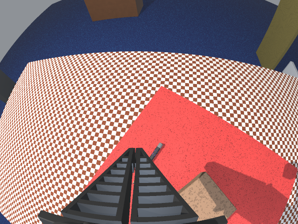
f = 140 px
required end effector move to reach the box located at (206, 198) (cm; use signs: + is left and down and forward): (-10.5, 10.1, 1.4)
